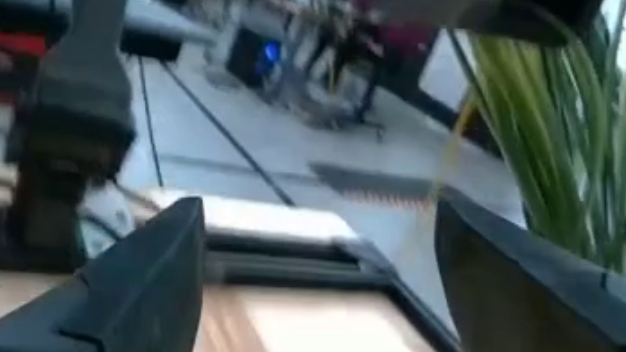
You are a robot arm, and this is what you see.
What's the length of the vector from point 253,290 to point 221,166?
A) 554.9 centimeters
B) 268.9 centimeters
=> B
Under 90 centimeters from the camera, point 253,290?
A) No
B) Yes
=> B
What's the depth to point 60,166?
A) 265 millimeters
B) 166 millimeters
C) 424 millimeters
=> C
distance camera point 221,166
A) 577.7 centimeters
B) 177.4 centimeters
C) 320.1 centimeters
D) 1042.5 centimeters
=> C
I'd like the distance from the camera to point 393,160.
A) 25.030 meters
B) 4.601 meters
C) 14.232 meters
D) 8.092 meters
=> B
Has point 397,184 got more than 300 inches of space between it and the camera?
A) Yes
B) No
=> B
